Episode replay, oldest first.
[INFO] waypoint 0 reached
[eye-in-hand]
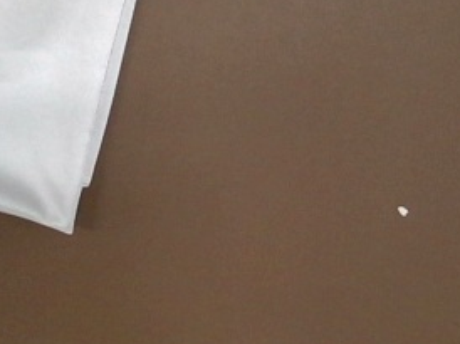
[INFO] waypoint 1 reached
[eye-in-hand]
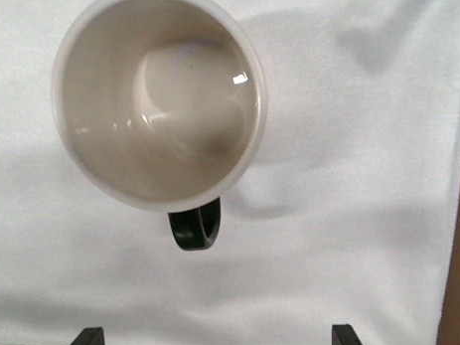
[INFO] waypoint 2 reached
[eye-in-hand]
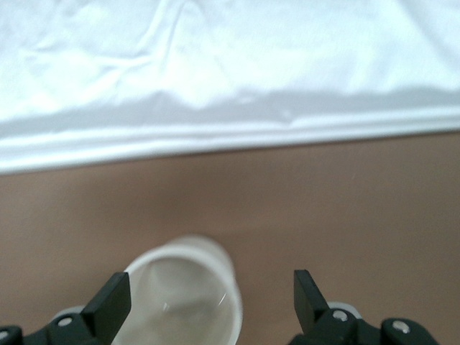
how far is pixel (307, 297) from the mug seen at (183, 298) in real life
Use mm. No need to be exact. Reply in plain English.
I get 187mm.
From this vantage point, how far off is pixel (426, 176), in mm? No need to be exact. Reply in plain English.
That's 282mm.
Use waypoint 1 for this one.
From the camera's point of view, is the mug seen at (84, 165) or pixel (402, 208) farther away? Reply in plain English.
The farther one is pixel (402, 208).
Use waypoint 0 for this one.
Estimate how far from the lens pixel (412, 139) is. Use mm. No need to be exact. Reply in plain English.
The camera is 612mm from pixel (412, 139).
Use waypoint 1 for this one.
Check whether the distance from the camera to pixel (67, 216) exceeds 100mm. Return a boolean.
True
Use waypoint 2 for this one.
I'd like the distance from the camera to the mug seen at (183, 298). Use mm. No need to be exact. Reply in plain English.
Maybe 276mm.
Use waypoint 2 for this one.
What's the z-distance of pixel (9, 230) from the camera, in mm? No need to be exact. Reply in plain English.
About 285mm from the camera.
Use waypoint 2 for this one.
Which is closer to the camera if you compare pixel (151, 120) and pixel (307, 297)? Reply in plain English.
It's pixel (307, 297).
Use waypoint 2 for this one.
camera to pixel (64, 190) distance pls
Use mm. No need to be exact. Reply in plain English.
Approximately 287mm.
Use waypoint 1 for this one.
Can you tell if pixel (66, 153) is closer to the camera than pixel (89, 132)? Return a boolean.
False
